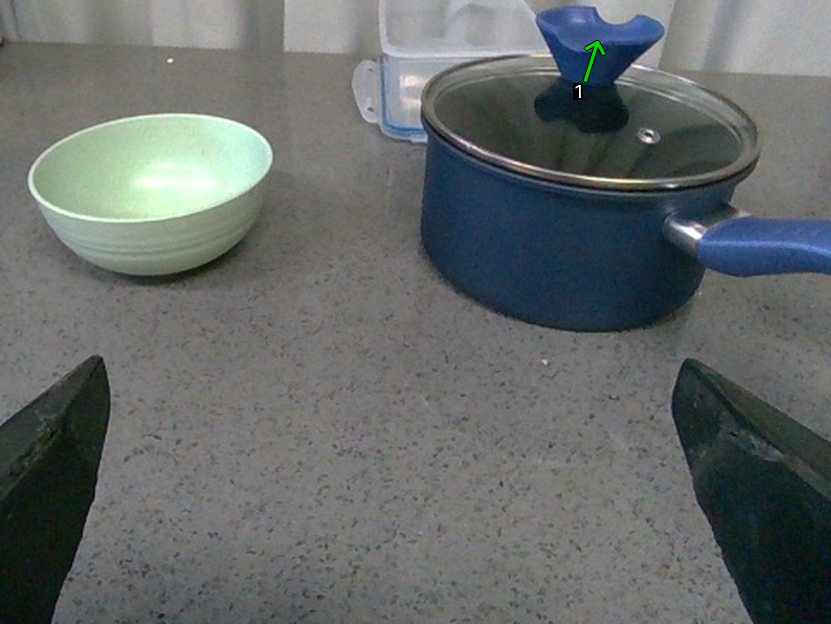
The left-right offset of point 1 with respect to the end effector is 12.3 cm to the right.
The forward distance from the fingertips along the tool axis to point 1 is 25.1 cm.
